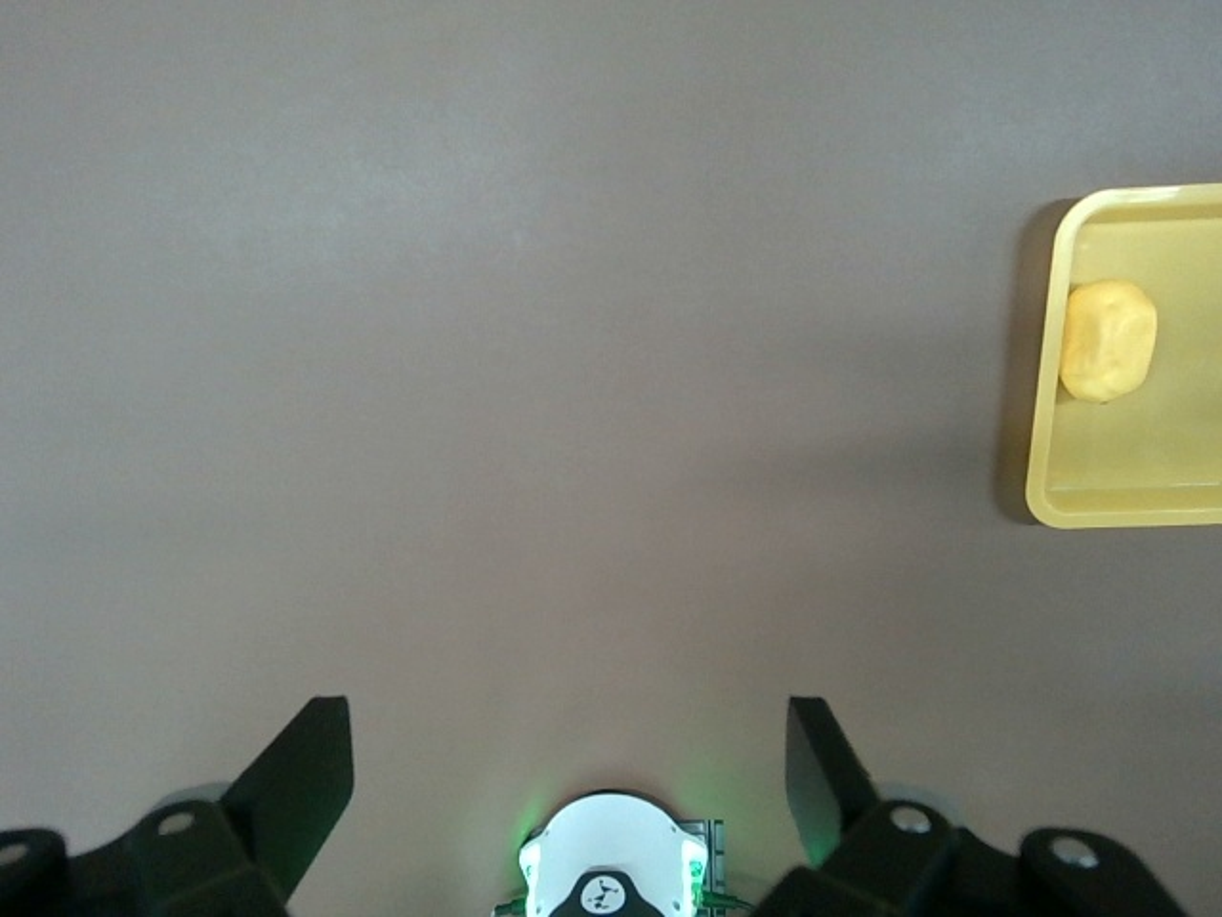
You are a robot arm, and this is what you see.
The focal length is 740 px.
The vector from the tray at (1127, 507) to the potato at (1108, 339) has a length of 152 millimeters.
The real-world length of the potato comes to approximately 89 millimeters.
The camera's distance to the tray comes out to 598 millimeters.
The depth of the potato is 535 millimeters.
